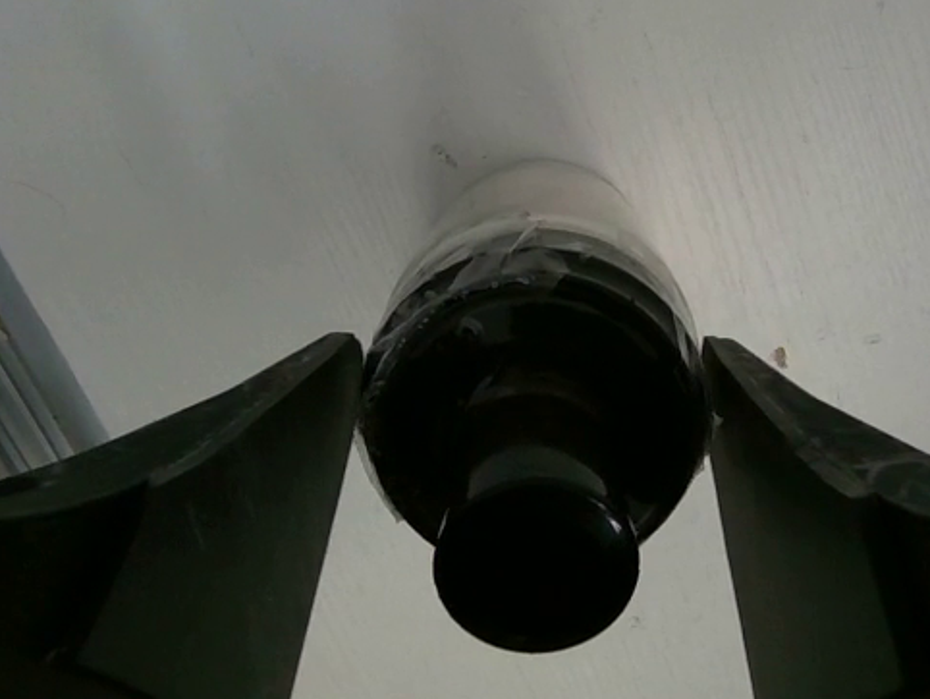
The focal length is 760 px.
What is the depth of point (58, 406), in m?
0.236
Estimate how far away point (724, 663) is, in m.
0.263
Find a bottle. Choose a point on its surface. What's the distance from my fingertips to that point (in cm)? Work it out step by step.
Where the fingertips would meet: pixel (527, 353), depth ~ 14.9 cm
Bottle: pixel (537, 419), depth ~ 10.6 cm
Forward = object depth - fingertip depth = 10.6 - 14.9 = -4.3 cm
Right of the fingertips ~ 0.3 cm
Down from the fingertips ~ 0.4 cm
Distance = sqrt(forward**2 + right**2 + down**2) = sqrt((-4.3)**2 + 0.3**2 + 0.4**2) = 4.3 cm
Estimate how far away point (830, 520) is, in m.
0.082
